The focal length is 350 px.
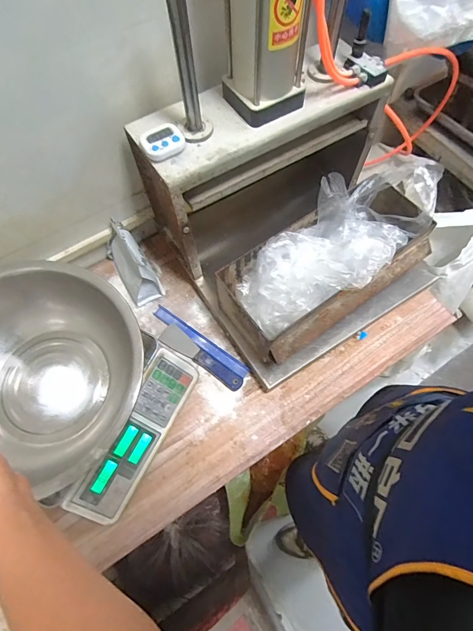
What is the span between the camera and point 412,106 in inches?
41.23

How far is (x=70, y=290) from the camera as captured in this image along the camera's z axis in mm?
646

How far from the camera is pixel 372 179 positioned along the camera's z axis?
0.747 meters

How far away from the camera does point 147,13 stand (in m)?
0.530

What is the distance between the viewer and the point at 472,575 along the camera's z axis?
8.08 inches

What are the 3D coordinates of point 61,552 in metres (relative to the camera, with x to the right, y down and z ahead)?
(-0.154, 0.209, 0.311)

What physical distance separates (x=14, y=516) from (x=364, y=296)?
64.8 centimetres

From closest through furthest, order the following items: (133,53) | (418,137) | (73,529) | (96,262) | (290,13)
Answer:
(290,13)
(133,53)
(73,529)
(96,262)
(418,137)

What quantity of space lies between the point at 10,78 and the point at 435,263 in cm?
123.5

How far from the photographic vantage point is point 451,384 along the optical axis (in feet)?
5.147

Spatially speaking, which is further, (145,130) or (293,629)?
(293,629)

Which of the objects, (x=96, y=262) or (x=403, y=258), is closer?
(x=403, y=258)

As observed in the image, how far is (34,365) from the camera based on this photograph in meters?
0.668

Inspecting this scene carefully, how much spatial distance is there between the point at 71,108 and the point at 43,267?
29.2 centimetres

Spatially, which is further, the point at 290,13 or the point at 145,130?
the point at 145,130

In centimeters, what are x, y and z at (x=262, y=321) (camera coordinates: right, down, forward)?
(5.1, 1.3, 70.0)

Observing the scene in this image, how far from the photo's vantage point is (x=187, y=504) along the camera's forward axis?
68.2 cm

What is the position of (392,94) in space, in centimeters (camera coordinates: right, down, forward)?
(49.3, -69.8, 111.4)

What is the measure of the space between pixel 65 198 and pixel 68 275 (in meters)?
0.205

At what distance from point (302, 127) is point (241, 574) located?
0.967 m

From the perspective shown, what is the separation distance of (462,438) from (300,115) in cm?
57.7

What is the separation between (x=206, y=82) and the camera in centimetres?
68.0

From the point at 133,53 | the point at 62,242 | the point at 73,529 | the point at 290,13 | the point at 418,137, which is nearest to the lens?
the point at 290,13
